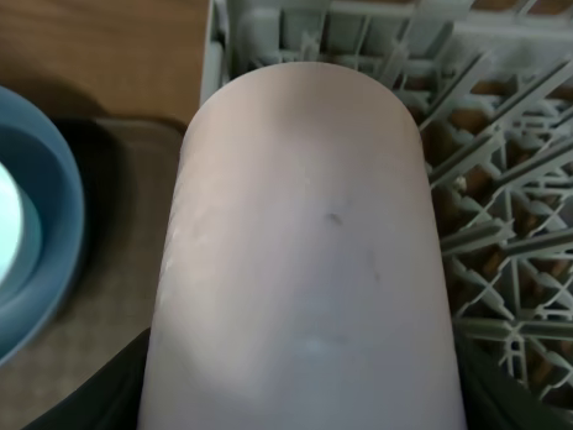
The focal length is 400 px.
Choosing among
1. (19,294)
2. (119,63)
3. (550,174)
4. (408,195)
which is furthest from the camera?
(119,63)

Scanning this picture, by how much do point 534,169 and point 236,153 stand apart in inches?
9.78

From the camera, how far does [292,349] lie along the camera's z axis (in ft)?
0.22

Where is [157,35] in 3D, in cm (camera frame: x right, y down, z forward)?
(-10.7, -15.0, 33.3)

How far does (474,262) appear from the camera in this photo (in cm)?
28.8

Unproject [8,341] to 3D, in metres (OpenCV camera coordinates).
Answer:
(-0.174, 0.079, 0.249)

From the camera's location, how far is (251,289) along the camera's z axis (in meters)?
0.07

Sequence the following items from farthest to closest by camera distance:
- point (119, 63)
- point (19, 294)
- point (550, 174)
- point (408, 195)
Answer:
point (119, 63) > point (550, 174) > point (19, 294) > point (408, 195)

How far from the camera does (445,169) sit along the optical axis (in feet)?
0.91

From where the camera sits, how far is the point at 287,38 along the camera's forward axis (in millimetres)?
298

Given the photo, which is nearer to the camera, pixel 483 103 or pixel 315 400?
pixel 315 400

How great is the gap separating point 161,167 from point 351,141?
0.24 m

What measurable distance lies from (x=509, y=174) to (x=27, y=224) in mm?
328

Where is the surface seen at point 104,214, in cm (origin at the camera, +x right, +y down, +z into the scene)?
(-13.3, 0.0, 29.3)

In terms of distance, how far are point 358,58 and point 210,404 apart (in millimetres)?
300

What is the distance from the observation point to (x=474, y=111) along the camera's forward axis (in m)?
0.32

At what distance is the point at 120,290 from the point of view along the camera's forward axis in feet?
0.92

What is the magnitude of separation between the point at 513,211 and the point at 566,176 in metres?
0.05

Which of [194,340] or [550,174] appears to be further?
[550,174]

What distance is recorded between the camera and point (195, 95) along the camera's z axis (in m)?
0.32

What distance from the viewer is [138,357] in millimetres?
83

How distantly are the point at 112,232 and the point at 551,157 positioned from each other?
297mm

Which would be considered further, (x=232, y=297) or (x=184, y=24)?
(x=184, y=24)
